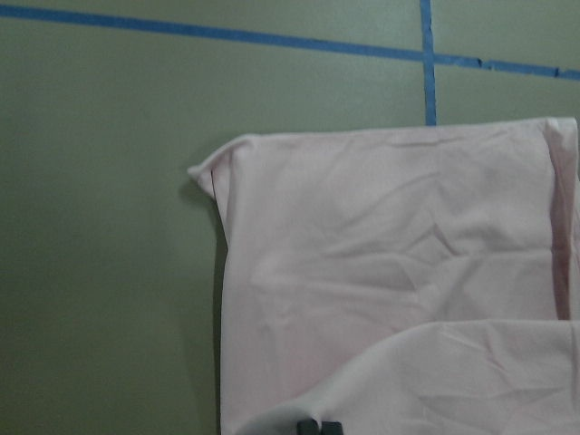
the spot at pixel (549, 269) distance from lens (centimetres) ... 35
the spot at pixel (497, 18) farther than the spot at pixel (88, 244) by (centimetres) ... 8
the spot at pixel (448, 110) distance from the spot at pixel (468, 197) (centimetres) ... 8
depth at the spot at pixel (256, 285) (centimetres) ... 31
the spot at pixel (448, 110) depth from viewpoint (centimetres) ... 36
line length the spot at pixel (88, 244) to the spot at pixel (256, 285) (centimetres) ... 12
